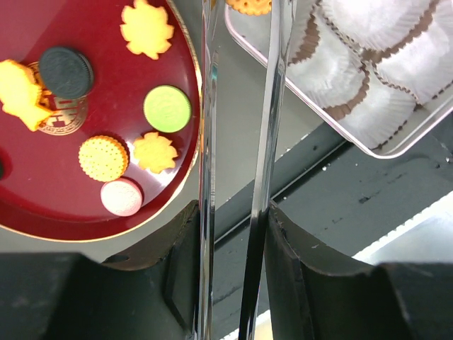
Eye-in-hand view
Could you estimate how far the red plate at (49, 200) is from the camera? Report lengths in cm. 31.1 cm
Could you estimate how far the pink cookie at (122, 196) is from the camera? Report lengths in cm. 29.9 cm
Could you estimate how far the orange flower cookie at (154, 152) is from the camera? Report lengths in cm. 27.1 cm
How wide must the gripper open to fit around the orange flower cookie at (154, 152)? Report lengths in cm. 3.7 cm
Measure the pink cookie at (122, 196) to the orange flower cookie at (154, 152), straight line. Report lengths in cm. 6.9 cm
